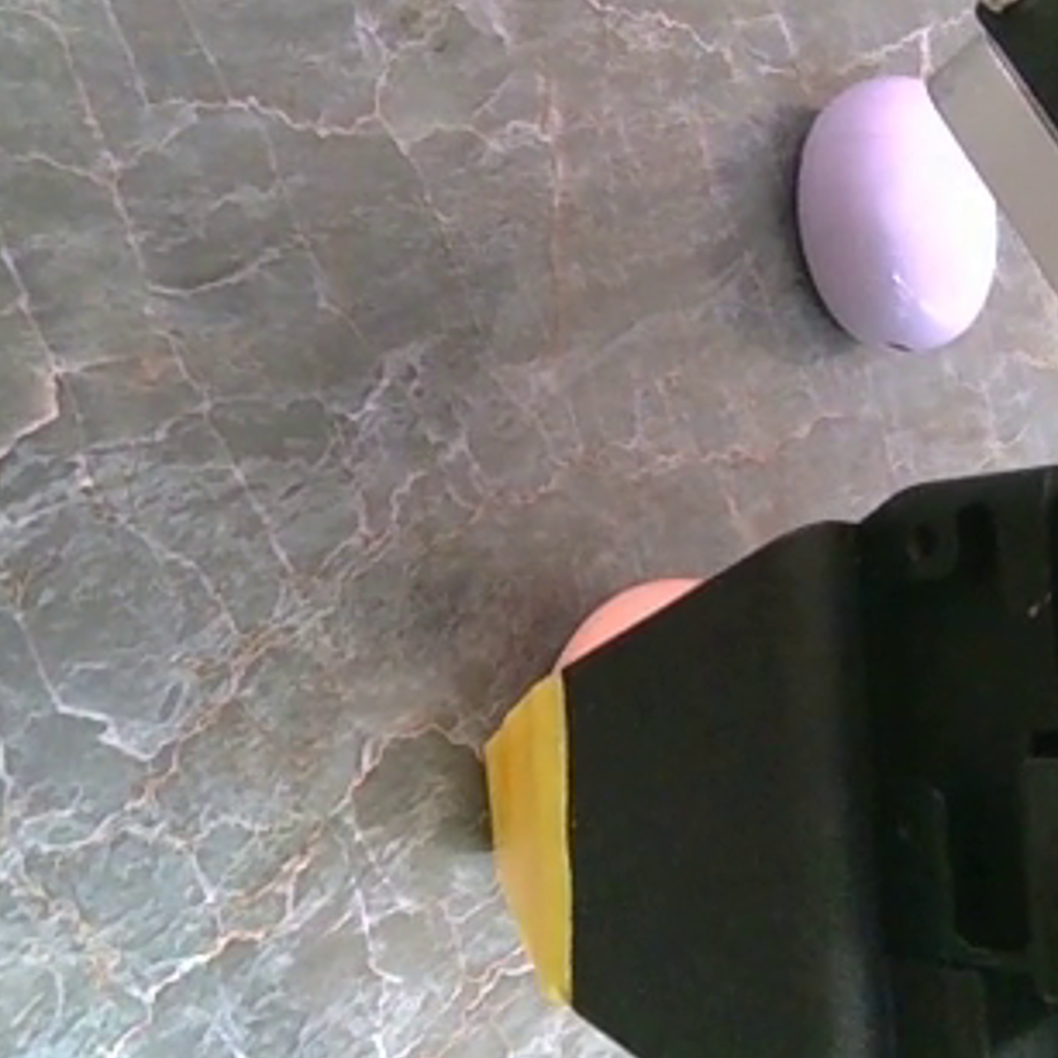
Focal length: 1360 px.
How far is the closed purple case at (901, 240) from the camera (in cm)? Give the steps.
Actual size ≈ 4.6 cm
Opposite edges: (821, 107), (956, 332)
Size in the image = √((956 − 821)² + (332 − 107)²) = 262 px
Depth = focal length × actual size / size in the image = 1360 × 4.6 / 262 = 23.9 cm
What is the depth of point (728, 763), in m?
0.127
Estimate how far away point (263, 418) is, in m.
0.158
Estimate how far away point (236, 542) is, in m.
0.154
